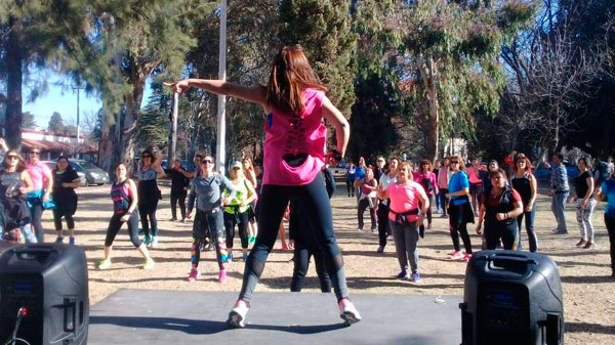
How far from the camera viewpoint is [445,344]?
3830 millimetres

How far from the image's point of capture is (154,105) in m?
71.4

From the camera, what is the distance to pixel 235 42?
27109 millimetres

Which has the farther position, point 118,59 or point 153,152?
point 118,59

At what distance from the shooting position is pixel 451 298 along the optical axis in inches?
206

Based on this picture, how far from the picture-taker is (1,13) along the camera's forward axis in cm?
1520

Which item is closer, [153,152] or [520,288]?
[520,288]

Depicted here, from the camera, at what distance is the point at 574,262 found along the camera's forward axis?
10383mm

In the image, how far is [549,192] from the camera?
13.2m

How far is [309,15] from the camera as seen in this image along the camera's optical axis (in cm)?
1898

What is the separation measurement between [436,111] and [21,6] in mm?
15802

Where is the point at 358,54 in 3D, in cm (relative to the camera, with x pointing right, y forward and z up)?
(198, 2384, 459)

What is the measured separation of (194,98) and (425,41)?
1420 cm

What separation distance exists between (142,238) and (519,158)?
7812mm

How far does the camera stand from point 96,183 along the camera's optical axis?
35.4 m

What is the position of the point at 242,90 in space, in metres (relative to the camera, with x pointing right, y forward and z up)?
(-0.43, 4.04, 0.54)

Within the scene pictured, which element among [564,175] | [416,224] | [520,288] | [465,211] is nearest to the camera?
[520,288]

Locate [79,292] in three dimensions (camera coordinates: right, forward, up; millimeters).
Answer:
(-1355, 3635, -713)

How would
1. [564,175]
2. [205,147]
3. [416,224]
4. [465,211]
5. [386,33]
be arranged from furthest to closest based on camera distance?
1. [205,147]
2. [386,33]
3. [564,175]
4. [465,211]
5. [416,224]

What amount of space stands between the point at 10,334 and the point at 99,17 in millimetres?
15844

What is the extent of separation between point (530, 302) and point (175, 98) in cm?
3089

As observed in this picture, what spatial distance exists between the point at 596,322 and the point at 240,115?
78.6 ft

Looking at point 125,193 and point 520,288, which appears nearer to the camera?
point 520,288
